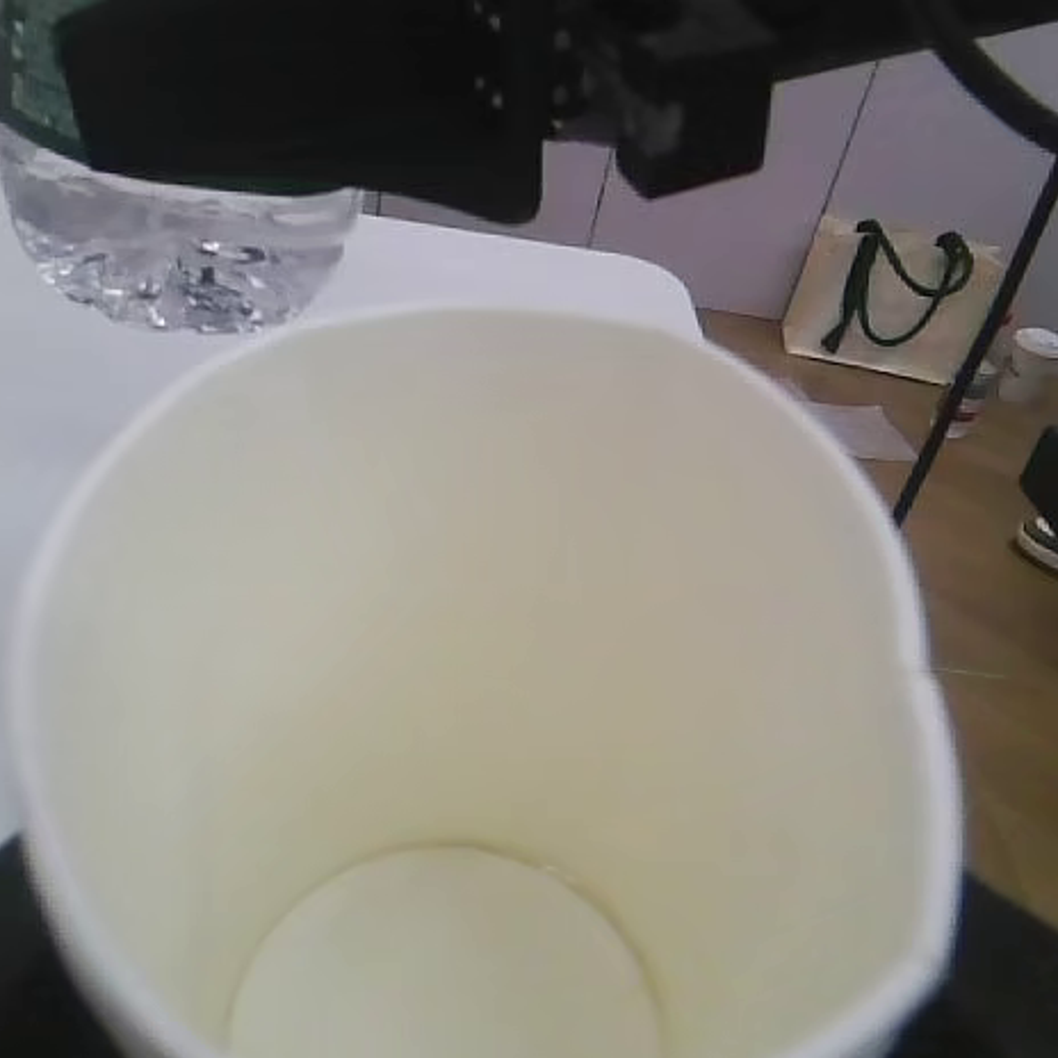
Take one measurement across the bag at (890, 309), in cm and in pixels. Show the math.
Real size ≈ 26.4 cm
Edge pixels: (877, 371), (907, 230)
Size in pixels = √((907 - 877)² + (371 - 230)²) = 144 px
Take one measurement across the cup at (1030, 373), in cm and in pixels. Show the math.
Real size ≈ 14.4 cm
Edge pixels: (1020, 403), (1046, 330)
Size in pixels = √((1046 - 1020)² + (403 - 330)²) = 77 px
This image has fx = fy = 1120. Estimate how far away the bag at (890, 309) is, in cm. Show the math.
Depth = focal length · real size / size in pixels = 1120 · 26.4 / 144 = 205.3 cm
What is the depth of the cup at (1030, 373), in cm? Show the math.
Depth = focal length · real size / size in pixels = 1120 · 14.4 / 77 = 209.5 cm
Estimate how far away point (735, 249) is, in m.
2.156
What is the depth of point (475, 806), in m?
0.156
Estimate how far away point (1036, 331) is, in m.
2.163
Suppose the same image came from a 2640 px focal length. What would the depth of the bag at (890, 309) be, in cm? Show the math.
Depth = focal length · real size / size in pixels = 2640 · 26.4 / 144 = 484.0 cm
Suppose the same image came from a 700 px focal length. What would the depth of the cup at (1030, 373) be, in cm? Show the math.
Depth = focal length · real size / size in pixels = 700 · 14.4 / 77 = 130.9 cm
